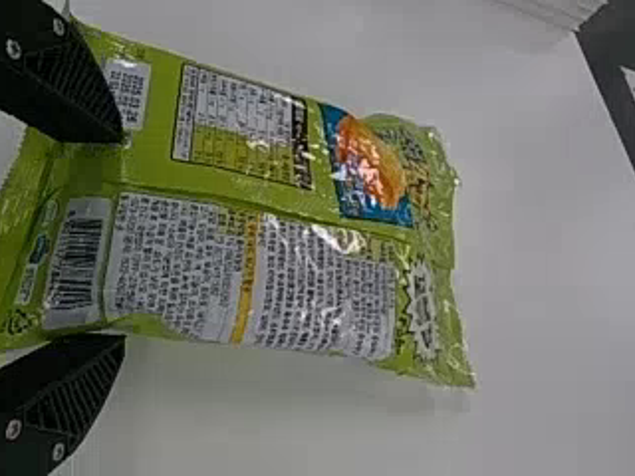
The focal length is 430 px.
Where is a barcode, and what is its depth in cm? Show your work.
Location: (80, 242)
Edges: (69, 308), (80, 220)
Size in the image = sqrt((80 - 69)^2 + (308 - 220)^2) = 89 px
Actual size: about 3.4 cm
Distance = focal length * actual size / size in the image = 430 * 3.4 / 89 = 16.4 cm
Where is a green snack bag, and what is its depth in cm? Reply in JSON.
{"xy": [245, 229], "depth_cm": 18.0}
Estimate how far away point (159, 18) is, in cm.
28.4
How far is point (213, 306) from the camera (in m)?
0.169
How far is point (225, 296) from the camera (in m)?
0.171
